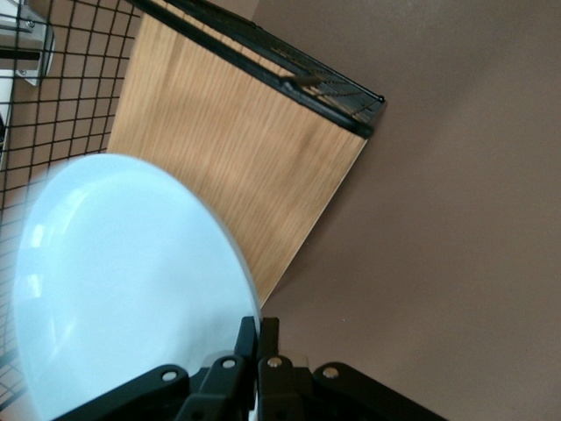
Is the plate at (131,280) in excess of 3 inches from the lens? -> yes
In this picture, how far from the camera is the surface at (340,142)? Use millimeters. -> about 191 millimeters
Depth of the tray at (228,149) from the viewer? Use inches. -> about 8.2 inches
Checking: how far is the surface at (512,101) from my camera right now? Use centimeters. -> about 29.2 centimeters
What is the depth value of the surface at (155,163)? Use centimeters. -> about 22.6 centimeters
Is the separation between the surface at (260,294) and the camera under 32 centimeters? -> yes
